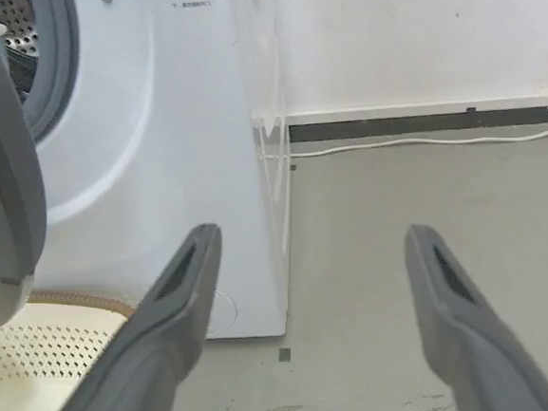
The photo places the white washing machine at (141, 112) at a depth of 0.43 metres.
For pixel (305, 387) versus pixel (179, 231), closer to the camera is pixel (179, 231).
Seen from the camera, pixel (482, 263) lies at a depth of 0.71 metres.
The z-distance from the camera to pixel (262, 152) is 0.49 metres.
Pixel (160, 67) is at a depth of 0.39 metres.
